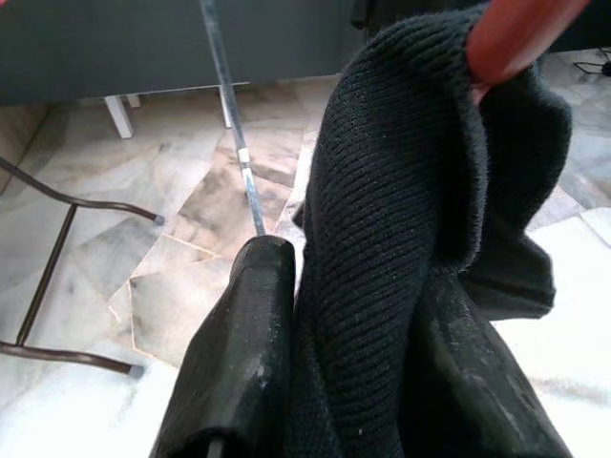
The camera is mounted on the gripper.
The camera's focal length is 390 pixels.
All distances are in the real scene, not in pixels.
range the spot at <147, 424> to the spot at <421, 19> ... 33.7 inches
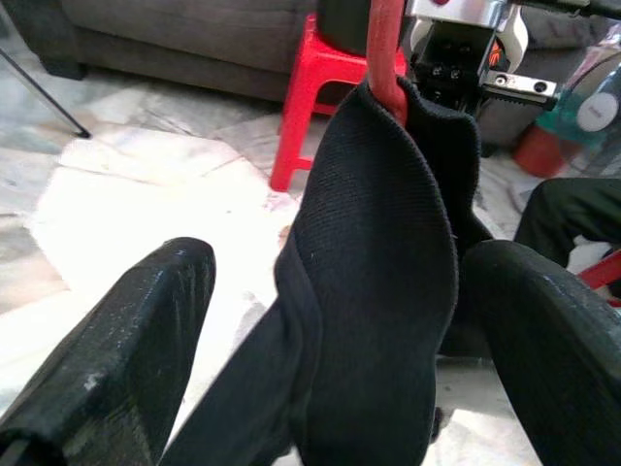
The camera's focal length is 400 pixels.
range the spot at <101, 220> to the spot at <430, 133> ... 41.5 inches
